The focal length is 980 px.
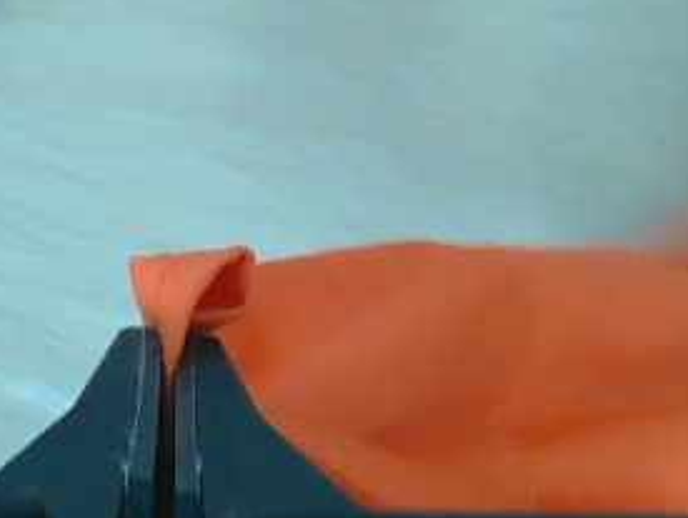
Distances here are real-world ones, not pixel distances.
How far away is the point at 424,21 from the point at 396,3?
0.67 inches

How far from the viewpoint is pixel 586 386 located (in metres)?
0.352

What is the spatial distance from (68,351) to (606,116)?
0.313m

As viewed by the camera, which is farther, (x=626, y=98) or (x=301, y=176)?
(x=301, y=176)

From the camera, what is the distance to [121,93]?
53.7cm

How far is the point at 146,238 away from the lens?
53.1cm

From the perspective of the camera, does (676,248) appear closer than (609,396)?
No

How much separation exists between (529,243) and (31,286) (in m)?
0.286

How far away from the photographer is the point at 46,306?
0.557 m

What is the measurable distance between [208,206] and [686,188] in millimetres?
229

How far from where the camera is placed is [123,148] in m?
0.536

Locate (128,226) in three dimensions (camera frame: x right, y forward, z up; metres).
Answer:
(-0.120, 0.535, 0.018)

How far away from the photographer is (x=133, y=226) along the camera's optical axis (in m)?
0.534

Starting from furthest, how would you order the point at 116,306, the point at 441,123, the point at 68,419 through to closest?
the point at 116,306, the point at 441,123, the point at 68,419

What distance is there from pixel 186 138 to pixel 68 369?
0.495 feet

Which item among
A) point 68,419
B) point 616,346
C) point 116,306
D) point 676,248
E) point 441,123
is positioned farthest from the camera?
point 116,306

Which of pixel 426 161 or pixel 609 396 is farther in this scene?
pixel 426 161

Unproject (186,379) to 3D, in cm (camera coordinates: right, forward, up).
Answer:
(-1.9, 11.5, -1.4)

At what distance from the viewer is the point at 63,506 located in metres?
0.077

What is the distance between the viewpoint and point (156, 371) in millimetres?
117

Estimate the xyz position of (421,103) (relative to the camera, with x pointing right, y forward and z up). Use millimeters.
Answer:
(35, 475, 74)

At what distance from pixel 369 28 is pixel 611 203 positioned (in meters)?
0.141

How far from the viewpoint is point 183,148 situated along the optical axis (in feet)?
1.712
